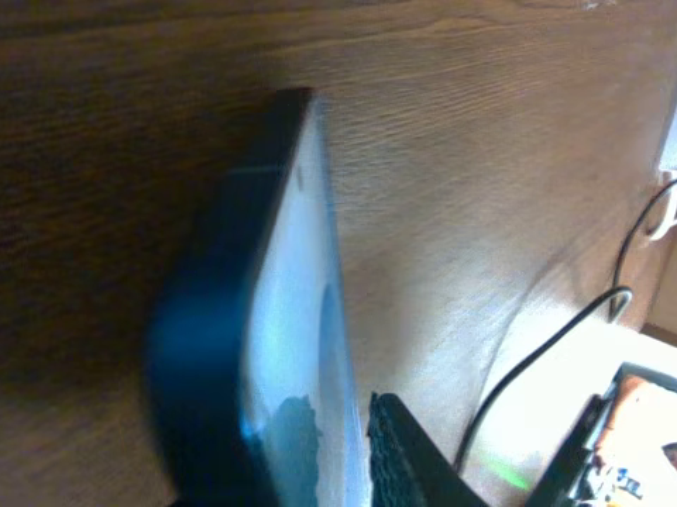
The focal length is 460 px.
The point at (102, 331) lies at roughly 8.4 centimeters from the camera.
Looking through the camera, the point at (45, 411) is about 8.0 centimeters away.
Between the point at (182, 37) and the point at (554, 347), the more distant from the lens is the point at (554, 347).
